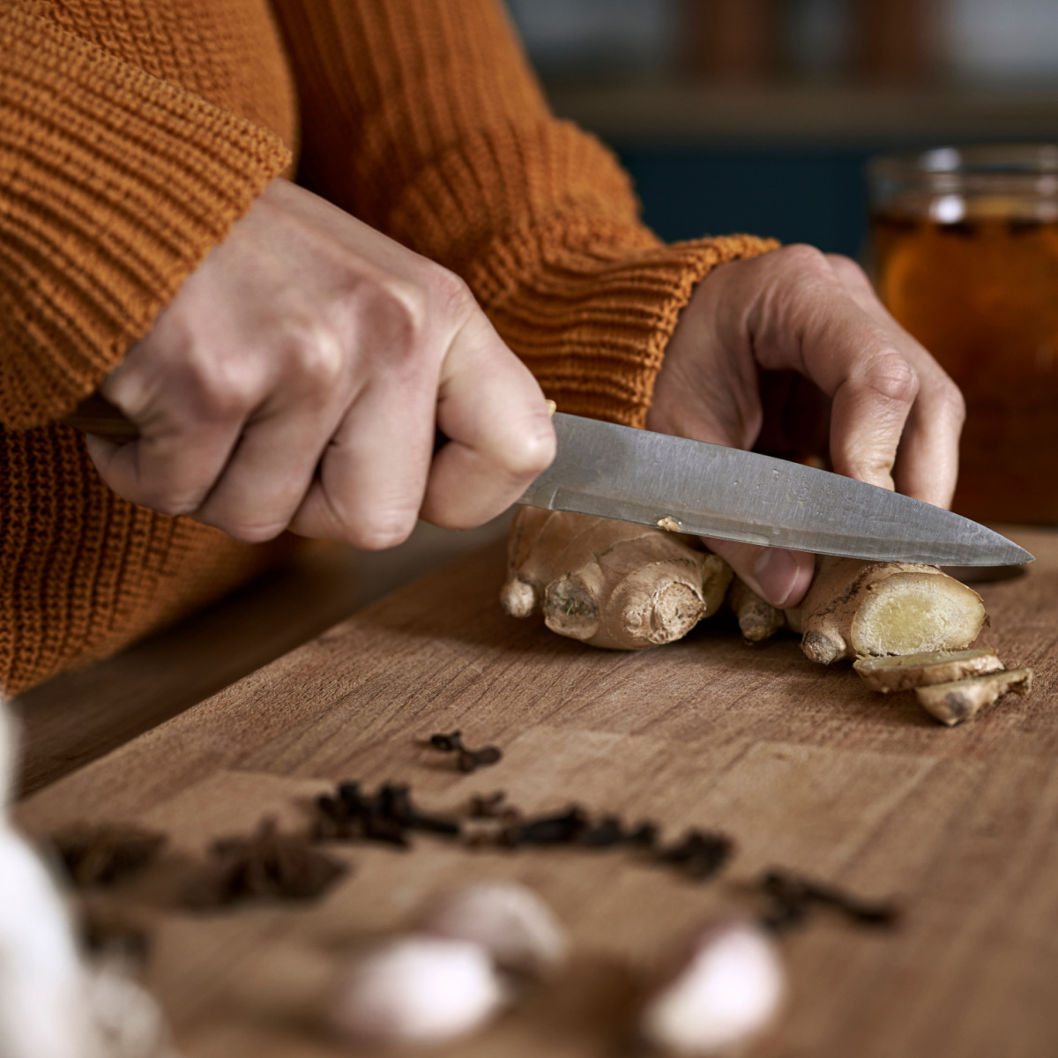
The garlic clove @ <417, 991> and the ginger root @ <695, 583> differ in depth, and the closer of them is the garlic clove.
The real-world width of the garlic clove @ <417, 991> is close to 0.02 metres.
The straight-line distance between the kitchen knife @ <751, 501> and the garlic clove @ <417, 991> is 0.18 metres.
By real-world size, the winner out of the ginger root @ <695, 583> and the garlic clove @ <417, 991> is the ginger root.
